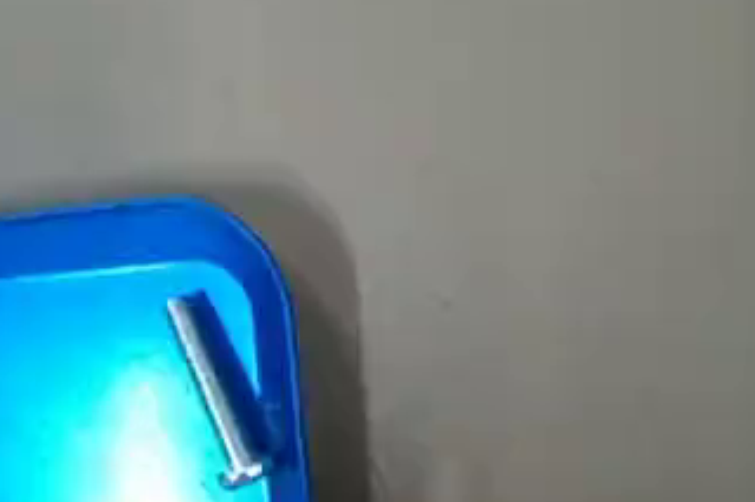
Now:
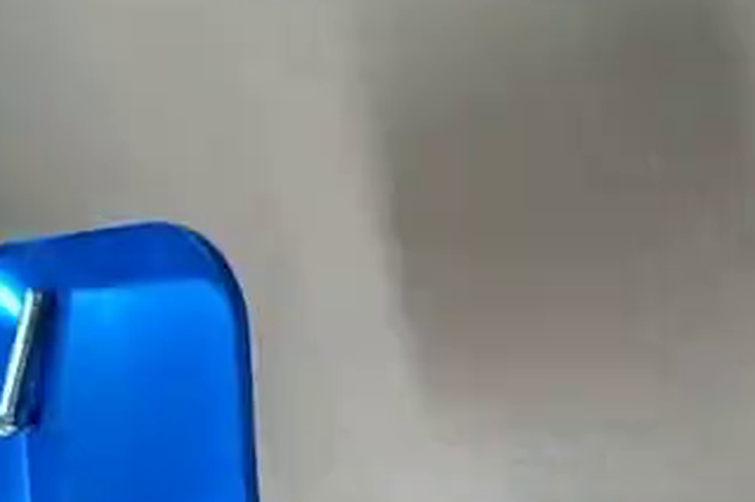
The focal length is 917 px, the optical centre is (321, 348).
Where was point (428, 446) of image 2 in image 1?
[228, 115]
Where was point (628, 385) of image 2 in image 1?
[631, 44]
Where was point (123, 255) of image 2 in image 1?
moved
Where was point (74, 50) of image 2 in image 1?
out of view
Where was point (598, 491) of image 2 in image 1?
[522, 236]
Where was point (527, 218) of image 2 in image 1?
out of view
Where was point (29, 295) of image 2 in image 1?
moved
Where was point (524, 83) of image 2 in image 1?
out of view
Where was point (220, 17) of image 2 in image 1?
out of view
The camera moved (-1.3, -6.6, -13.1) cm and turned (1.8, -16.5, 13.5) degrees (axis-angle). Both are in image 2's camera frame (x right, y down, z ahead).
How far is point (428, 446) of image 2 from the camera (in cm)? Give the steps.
Match in image 1: (228, 115)
Lens distortion: small
With the camera's turn undone = (228, 115) rotated by (-1.8, 16.5, -13.5) degrees = (443, 141)
Shift in y = 141 − 446 = -305 px
Pixels from centre = 141 − 348 = -207 px
Depth = (focal length × move down − pixels from centre × move ahead) ÷ shift = (917 × (-6.6) − (-207) × (-13.1)) ÷ (-305) = (-6052.2 − 2711.7) ÷ (-305) = -8763.9 ÷ (-305) = 28.7 cm
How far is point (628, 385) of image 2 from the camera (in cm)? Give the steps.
Match in image 1: (631, 44)
Lens distortion: small
With the camera's turn undone = (631, 44) rotated by (-1.8, 16.5, -13.5) degrees = (864, -71)
Shift in y = -71 − 385 = -456 px
Pixels from centre = -71 − 348 = -419 px
Depth = (focal length × move down − pixels from centre × move ahead) ÷ shift = (917 × (-6.6) − (-419) × (-13.1)) ÷ (-456) = (-6052.2 − 5488.9) ÷ (-456) = -11541.1 ÷ (-456) = 25.3 cm
